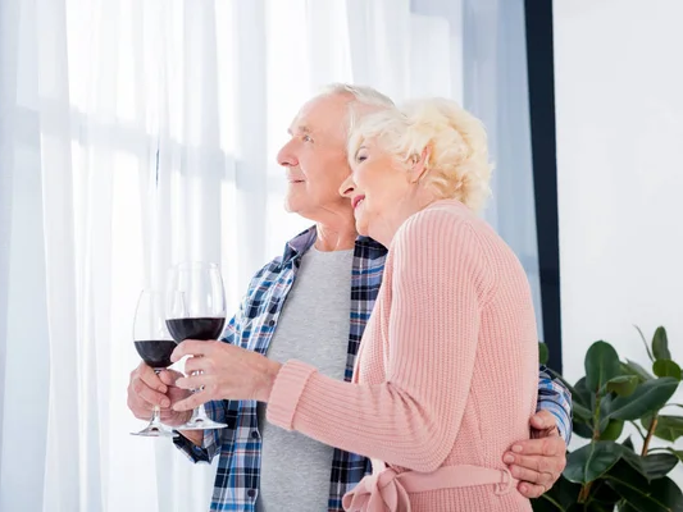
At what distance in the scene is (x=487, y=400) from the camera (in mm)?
1247

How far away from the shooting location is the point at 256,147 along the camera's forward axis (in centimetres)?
266

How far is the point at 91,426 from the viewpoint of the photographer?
2.04m

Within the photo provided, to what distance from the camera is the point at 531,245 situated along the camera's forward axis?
3.97 meters

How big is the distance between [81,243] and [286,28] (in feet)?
3.84

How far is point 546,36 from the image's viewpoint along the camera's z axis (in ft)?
13.9

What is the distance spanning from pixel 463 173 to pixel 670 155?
266 centimetres

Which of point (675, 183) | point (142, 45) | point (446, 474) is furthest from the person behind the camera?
point (675, 183)

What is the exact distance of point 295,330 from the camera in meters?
1.85

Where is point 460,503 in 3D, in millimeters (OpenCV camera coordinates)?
(163, 340, 1243)

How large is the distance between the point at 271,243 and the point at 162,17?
0.76 meters

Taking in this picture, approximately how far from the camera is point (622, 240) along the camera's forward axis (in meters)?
3.94

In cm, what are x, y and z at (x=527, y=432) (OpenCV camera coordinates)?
(27, 26, 133)

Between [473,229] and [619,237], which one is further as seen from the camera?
[619,237]

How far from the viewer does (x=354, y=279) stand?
186 cm

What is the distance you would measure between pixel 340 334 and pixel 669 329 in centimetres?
238

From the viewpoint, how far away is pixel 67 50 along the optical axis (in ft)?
6.56

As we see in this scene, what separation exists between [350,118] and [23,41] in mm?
723

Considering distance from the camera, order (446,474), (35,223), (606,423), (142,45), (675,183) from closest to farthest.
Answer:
(446,474)
(35,223)
(142,45)
(606,423)
(675,183)

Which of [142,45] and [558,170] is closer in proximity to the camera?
[142,45]

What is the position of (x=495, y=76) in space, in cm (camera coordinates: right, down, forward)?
(67, -78, 394)

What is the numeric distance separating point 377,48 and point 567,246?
1.39m
